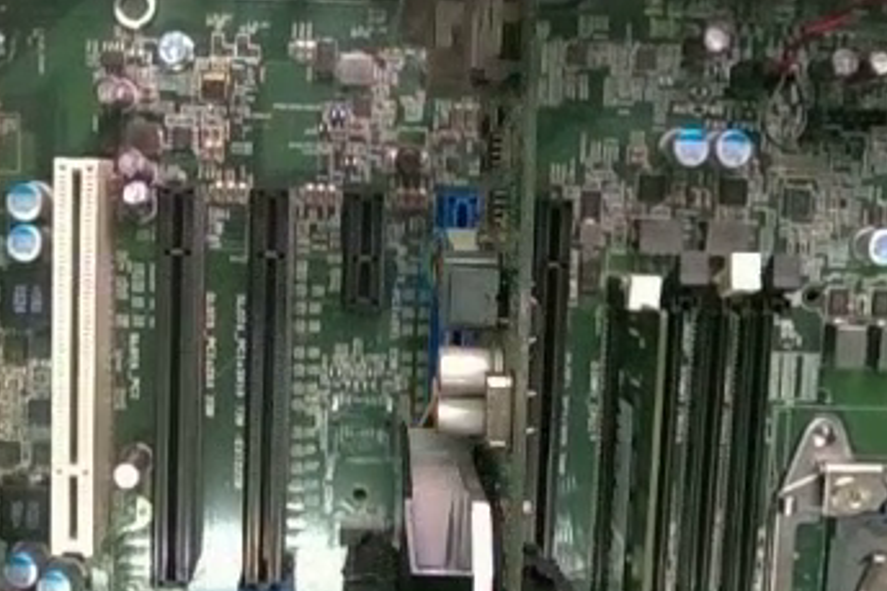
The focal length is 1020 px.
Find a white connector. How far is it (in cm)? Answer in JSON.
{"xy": [83, 277], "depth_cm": 21.6}
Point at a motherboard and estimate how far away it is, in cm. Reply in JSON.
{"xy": [759, 303], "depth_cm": 22.1}
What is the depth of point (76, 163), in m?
0.212
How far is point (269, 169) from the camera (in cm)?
22.8
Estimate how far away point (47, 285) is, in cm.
22.3
